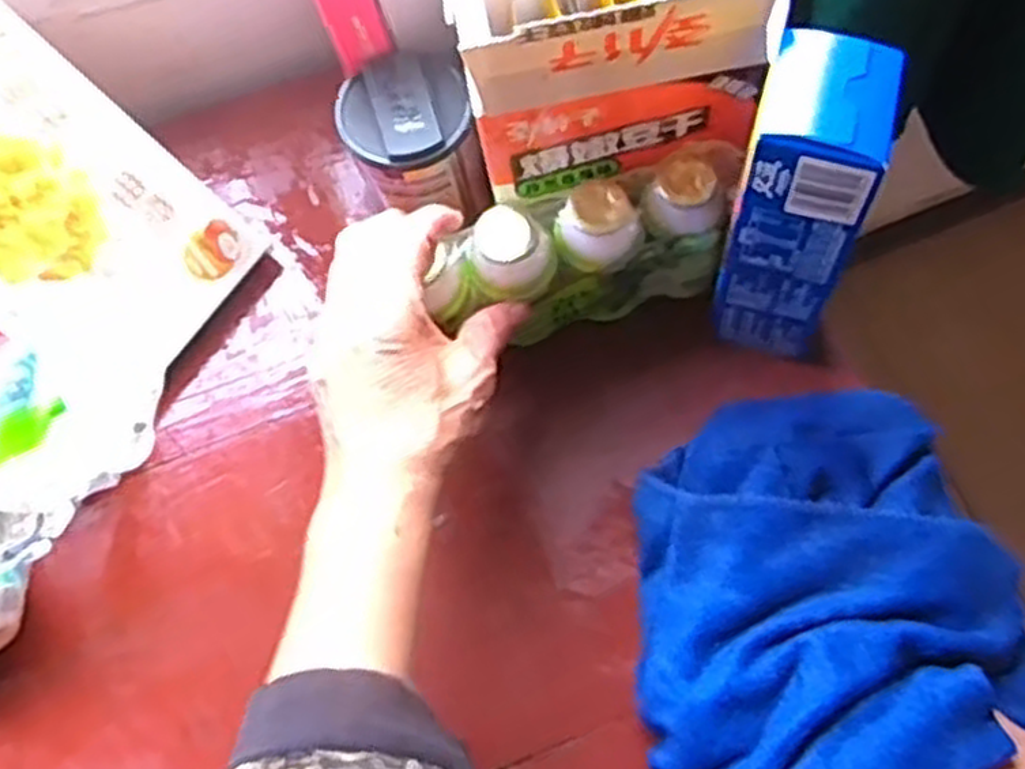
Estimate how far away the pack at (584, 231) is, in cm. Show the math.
Endpoints: (425, 297), (732, 208)
Actual span ≈ 15.8 cm
Span in the image = sqrt((732 - 425)^2 + (297 - 208)^2) = 320 px
Focal length ≈ 1000 px
Distance = focal length * actual span / span in the image = 1000 * 15.8 / 320 = 49.4 cm
